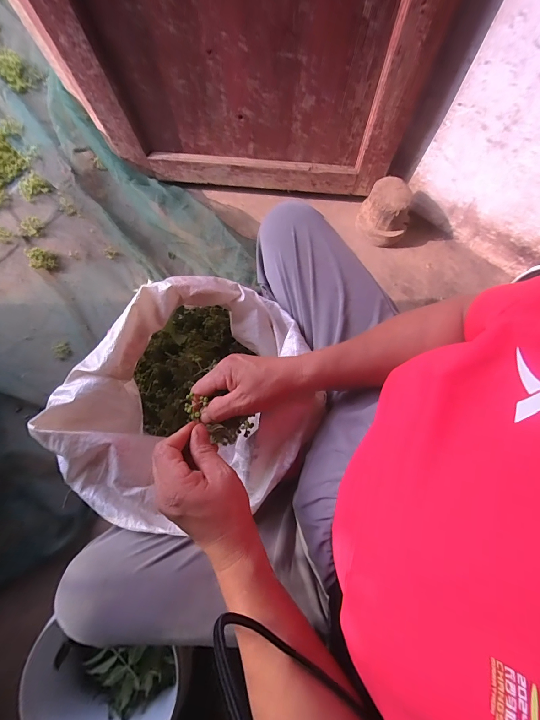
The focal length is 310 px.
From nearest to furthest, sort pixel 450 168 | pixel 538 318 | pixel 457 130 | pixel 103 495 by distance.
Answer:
pixel 538 318 → pixel 103 495 → pixel 457 130 → pixel 450 168

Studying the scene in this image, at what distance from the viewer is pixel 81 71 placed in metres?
0.685

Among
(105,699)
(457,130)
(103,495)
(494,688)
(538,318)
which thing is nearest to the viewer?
(494,688)

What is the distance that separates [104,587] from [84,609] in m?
0.026

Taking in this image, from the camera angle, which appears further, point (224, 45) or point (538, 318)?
point (224, 45)

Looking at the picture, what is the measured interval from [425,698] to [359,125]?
3.149ft

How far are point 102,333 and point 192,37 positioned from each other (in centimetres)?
70.4

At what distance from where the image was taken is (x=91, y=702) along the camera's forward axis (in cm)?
57.0

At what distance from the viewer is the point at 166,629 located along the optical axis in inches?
13.82

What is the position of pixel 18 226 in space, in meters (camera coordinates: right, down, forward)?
(-0.719, -0.384, 0.943)

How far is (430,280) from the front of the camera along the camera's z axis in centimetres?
91.8

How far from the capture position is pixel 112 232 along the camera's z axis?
35.00 inches

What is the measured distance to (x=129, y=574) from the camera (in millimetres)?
359

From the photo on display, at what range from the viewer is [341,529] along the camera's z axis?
29.3 cm

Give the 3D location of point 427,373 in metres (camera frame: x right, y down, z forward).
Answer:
(0.126, 0.011, 0.242)

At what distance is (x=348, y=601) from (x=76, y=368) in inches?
15.55

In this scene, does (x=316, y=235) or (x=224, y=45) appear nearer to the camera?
(x=316, y=235)

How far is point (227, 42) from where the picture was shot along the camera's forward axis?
24.26 inches

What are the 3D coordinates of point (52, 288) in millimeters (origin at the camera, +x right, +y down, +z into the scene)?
(-613, -202, 923)

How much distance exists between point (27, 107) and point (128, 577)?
1370mm

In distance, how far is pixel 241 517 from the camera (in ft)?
0.934

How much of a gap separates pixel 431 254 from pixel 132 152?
904 millimetres
